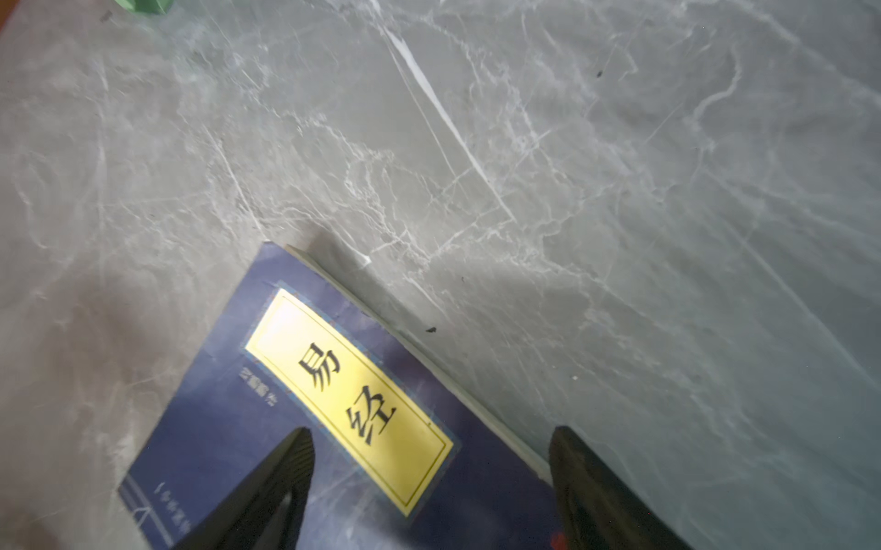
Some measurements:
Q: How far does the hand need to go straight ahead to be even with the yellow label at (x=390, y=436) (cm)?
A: 1.5cm
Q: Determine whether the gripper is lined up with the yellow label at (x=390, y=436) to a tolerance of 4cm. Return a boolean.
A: True
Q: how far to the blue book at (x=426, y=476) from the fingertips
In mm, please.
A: 24mm
